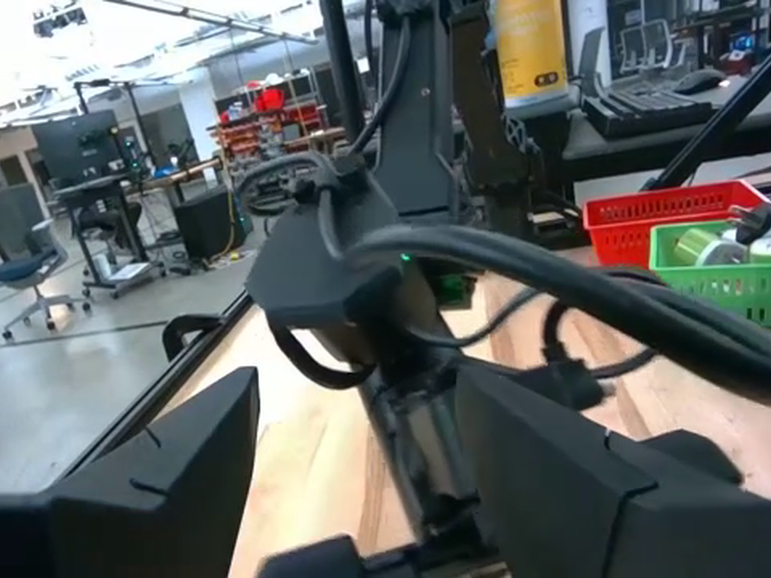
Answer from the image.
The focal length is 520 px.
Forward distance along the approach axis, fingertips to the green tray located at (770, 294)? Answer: 25.5 cm
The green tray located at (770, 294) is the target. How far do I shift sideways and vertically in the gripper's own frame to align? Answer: Right: 32.0 cm / down: 7.2 cm
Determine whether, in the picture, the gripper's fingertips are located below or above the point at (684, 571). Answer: Above
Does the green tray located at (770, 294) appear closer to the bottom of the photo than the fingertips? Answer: No
